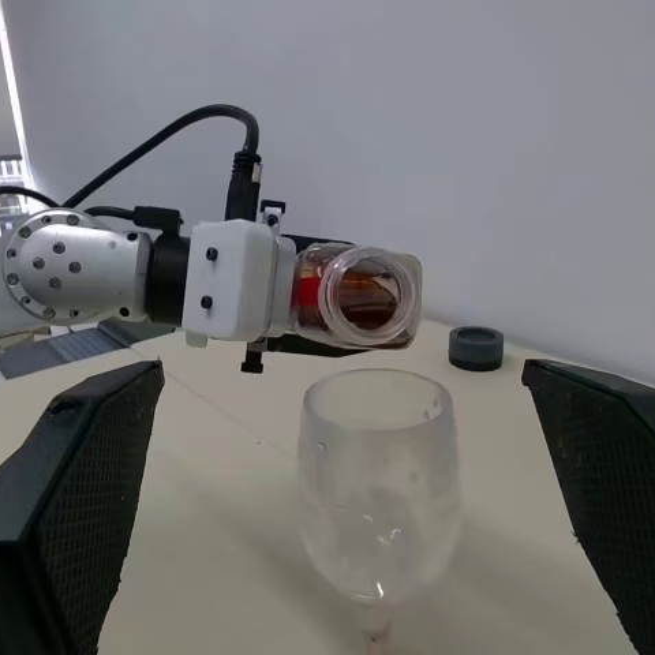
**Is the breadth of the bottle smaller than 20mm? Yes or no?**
No

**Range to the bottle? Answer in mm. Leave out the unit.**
227

